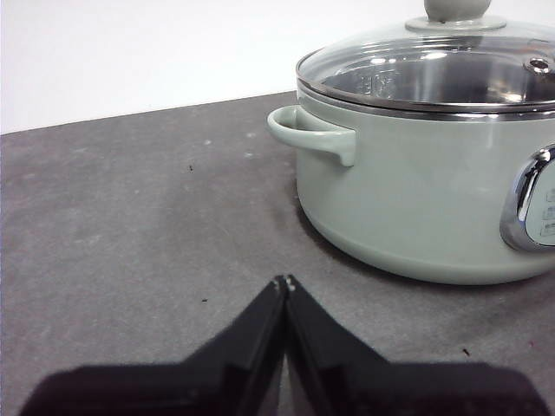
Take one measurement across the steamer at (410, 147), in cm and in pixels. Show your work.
Actual size ≈ 19.5 cm
Edges: (410, 18), (410, 277)
Apparent size = 277 - 18 = 259 px
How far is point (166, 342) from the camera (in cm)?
26.9
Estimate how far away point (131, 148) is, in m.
0.584
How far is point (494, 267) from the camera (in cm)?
25.6
